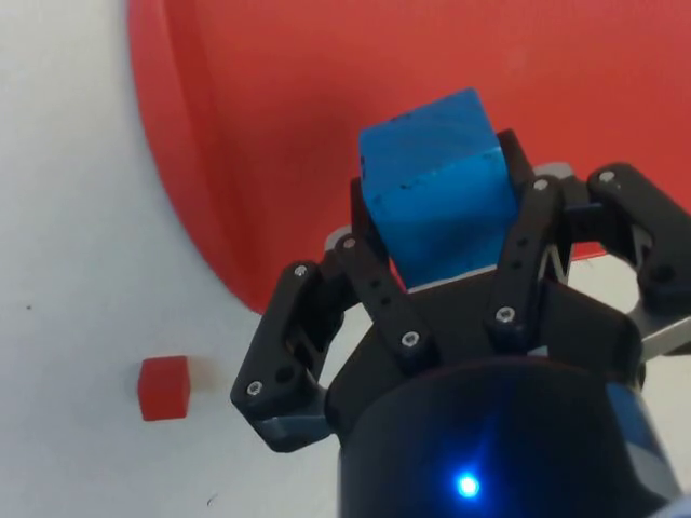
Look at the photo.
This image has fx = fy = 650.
Prompt: Estimate the distance between the camera and point (117,250). [cm] Tell me briefly.
Response: Around 39.5 cm.

Prompt: Point (295,43) — depth? [cm] Tell me briefly.
Response: 33.7 cm.

Prompt: Need the farther of point (71,248) and point (153,152) from the camera. Tell me briefly.
Response: It's point (71,248).

Prompt: what is distance of point (62,100) to the camera
[cm] Tell me briefly.
Response: Approximately 34.2 cm.

Prompt: Where along the depth axis is point (658,122), counting from the camera? [cm] Tell me briefly.
Response: Roughly 38.7 cm.

Prompt: What's the distance to point (221,127) from the camera position? [cm] Tell me briefly.
Response: 35.0 cm.

